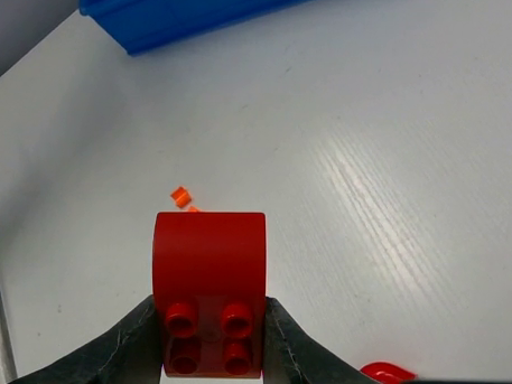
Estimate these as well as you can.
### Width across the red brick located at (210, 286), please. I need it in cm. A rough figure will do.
around 3 cm

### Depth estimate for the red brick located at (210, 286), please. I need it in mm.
around 122 mm

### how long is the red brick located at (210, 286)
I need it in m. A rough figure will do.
around 0.05 m

